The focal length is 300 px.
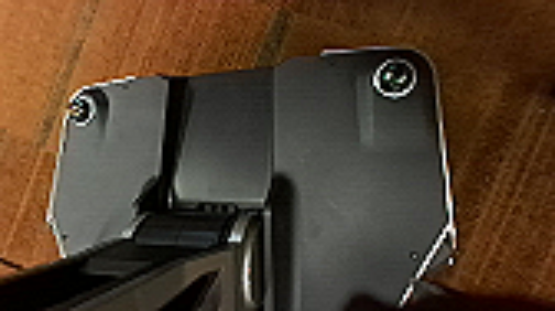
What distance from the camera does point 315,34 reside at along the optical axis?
71.6cm

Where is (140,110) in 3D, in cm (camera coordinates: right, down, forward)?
(-23.7, -7.8, 51.9)

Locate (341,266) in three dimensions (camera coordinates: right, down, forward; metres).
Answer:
(0.083, 0.141, 0.380)

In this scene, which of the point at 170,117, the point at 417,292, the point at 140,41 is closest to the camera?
the point at 417,292

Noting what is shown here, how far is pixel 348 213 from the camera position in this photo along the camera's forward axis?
392mm

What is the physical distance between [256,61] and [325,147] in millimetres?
421

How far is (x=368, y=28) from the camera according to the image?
2.248 feet

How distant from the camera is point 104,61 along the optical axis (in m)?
0.878

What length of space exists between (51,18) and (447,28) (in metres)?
1.148

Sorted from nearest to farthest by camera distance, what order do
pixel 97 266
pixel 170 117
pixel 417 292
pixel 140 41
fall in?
pixel 97 266 → pixel 417 292 → pixel 170 117 → pixel 140 41

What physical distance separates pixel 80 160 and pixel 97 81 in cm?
44.8

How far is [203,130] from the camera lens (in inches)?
20.02

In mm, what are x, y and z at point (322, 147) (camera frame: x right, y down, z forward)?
(63, -11, 415)

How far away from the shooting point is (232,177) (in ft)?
1.538

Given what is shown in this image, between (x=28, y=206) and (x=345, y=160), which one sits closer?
(x=345, y=160)

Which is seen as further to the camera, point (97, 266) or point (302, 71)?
point (302, 71)

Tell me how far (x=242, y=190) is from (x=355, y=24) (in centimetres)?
48.8

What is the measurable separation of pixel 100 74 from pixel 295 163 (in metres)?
0.753

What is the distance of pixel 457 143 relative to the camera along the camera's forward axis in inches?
24.55

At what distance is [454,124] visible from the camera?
2.059ft

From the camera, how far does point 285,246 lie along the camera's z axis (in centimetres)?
39.8

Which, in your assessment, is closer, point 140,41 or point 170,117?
point 170,117

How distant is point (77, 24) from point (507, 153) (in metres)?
1.193
